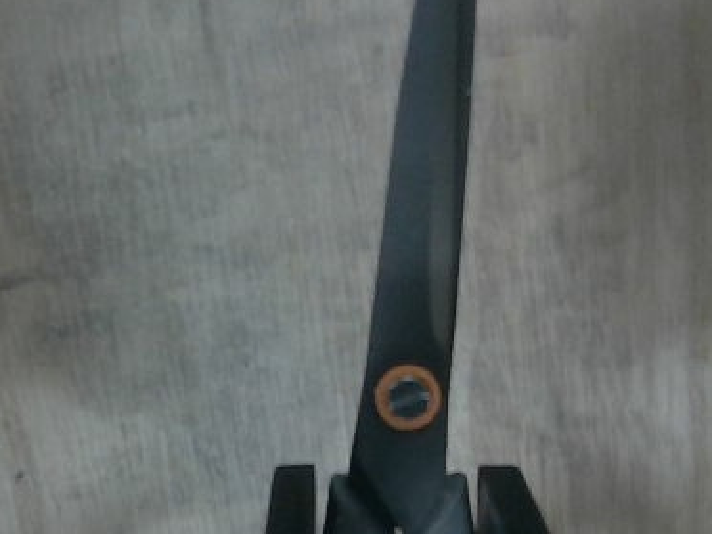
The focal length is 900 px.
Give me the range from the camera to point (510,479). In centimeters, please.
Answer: 14.6 centimeters
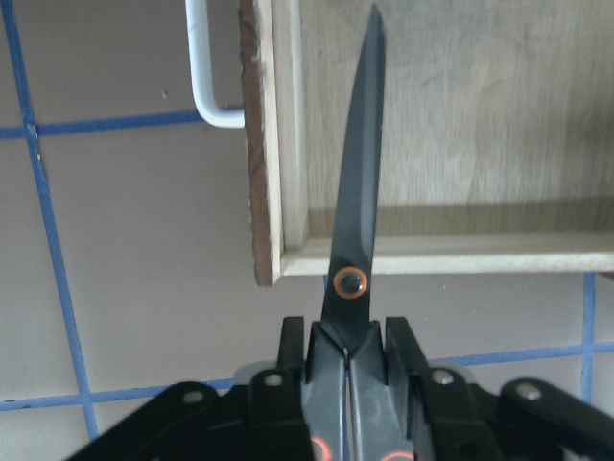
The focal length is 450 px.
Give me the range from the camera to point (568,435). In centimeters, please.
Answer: 9.0 centimeters
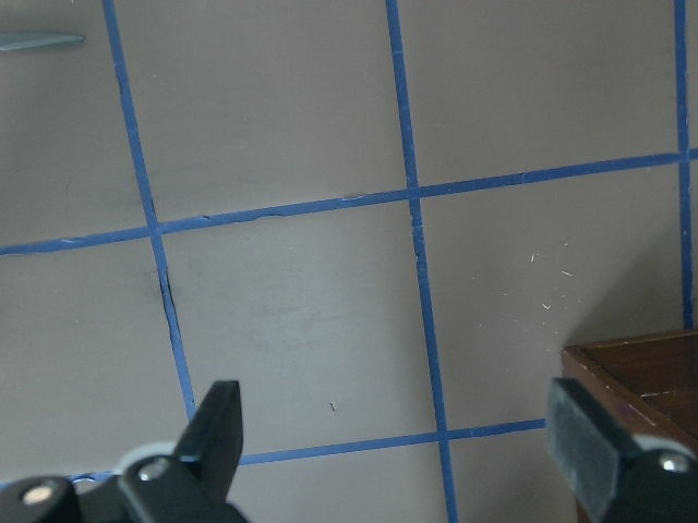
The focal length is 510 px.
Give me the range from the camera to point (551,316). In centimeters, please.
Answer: 47.4 centimeters
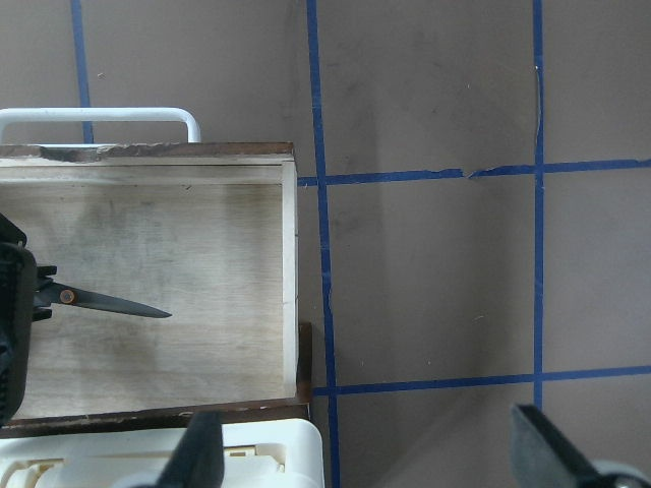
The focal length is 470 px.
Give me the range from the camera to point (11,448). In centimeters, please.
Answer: 29.9 centimeters
